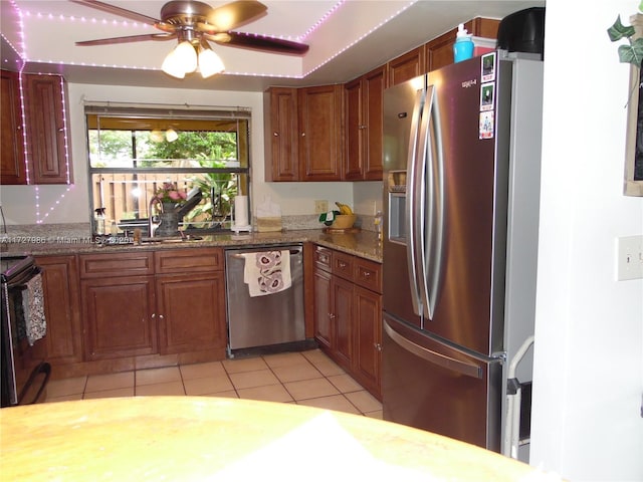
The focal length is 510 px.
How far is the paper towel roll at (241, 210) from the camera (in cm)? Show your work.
Edge pixels: (241, 195), (241, 226)
Actual size ≈ 26.9 cm
Size in the image = 226 − 195 = 31 px
Distance = focal length × actual size ÷ size in the image = 510 × 26.9 ÷ 31 = 442.5 cm
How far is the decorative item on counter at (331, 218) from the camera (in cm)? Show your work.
Edge pixels: (320, 214), (340, 214)
Actual size ≈ 17.5 cm
Size in the image = 340 − 320 = 20 px
Distance = focal length × actual size ÷ size in the image = 510 × 17.5 ÷ 20 = 446.2 cm
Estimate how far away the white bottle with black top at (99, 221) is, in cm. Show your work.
Edge pixels: (99, 207), (99, 235)
Actual size ≈ 22.7 cm
Size in the image = 235 − 207 = 28 px
Distance = focal length × actual size ÷ size in the image = 510 × 22.7 ÷ 28 = 413.5 cm
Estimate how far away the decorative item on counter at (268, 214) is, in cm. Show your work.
Edge pixels: (268, 195), (268, 231)
Actual size ≈ 31.7 cm
Size in the image = 231 − 195 = 36 px
Distance = focal length × actual size ÷ size in the image = 510 × 31.7 ÷ 36 = 449.1 cm
